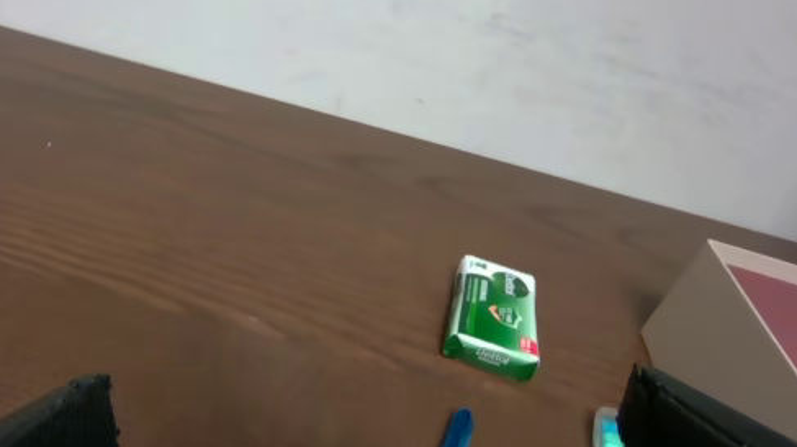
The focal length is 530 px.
* **the green packet at (490, 334) distance from lens (centimeters):** 33
* **the green packet at (490, 334) width (centimeters):** 6
